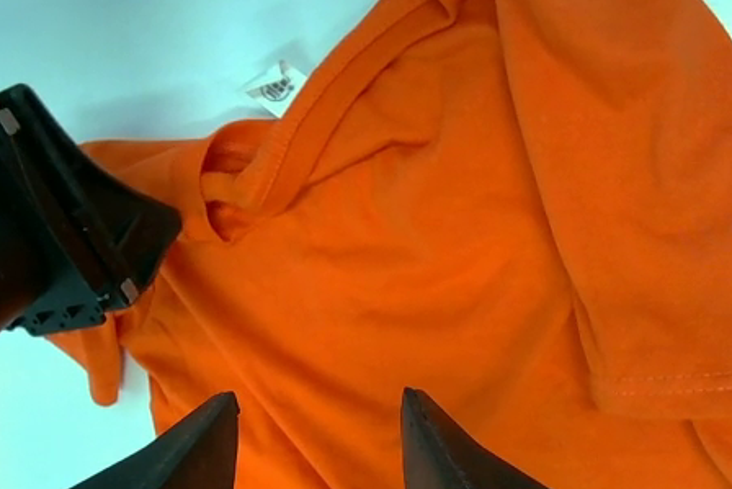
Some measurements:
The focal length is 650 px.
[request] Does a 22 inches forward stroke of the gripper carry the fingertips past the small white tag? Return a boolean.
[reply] True
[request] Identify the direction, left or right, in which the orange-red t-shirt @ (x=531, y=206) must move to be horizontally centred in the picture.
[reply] left
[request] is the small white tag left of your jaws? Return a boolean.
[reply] True
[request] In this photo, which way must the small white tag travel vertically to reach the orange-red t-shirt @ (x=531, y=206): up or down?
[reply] down
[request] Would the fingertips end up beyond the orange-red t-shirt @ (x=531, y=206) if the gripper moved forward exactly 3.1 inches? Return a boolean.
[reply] False
